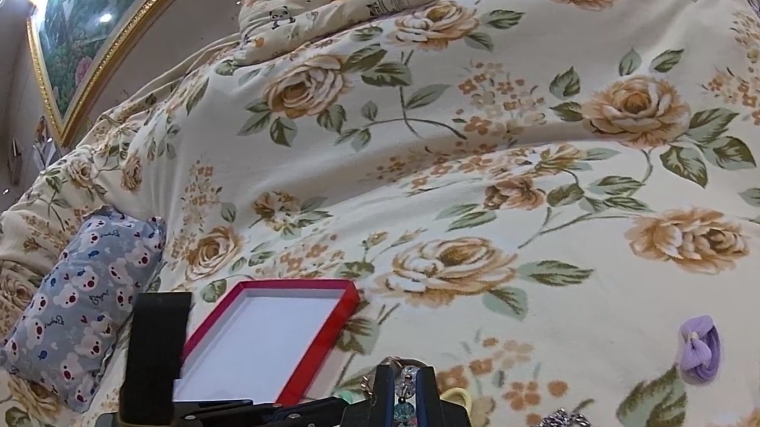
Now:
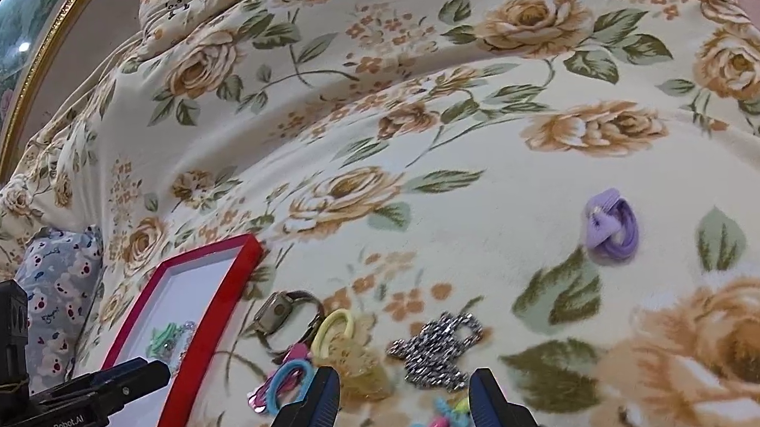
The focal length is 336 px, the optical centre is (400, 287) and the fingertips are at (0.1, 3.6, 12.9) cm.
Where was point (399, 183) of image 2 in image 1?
[513, 265]
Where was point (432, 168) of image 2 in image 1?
[545, 256]
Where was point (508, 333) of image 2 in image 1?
out of view
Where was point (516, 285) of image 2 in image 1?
[620, 393]
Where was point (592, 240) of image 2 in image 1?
[687, 363]
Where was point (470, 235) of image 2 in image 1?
[583, 337]
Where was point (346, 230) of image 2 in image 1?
[460, 305]
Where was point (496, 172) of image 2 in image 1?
[604, 275]
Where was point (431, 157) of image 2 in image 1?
[542, 242]
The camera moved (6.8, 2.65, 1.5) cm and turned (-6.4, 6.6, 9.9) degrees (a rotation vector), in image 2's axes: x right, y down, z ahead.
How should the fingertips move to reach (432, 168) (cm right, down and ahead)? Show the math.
Same point in image 1: (545, 256)
Lens distortion: too large to triangulate
Estimated depth ≈ 31.4 cm
Right of the camera ≈ 3.2 cm
Down from the camera ≈ -11.7 cm
From the fingertips = (right, down, depth) - fingertips = (3.2, -11.7, 31.4) - (0.1, 3.6, 12.9) = (3.1, -15.3, 18.5) cm
Between the fingers? no
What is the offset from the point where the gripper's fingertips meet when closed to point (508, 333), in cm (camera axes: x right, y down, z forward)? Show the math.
Same point in image 1: out of view, so can't triangulate
Estimated depth ≈ 17.5 cm
Right of the camera ≈ 5.9 cm
Down from the camera ≈ 2.5 cm
From the fingertips = (right, down, depth) - fingertips = (5.9, 2.5, 17.5) - (0.1, 3.6, 12.9) = (5.8, -1.1, 4.6) cm
Between the fingers? no
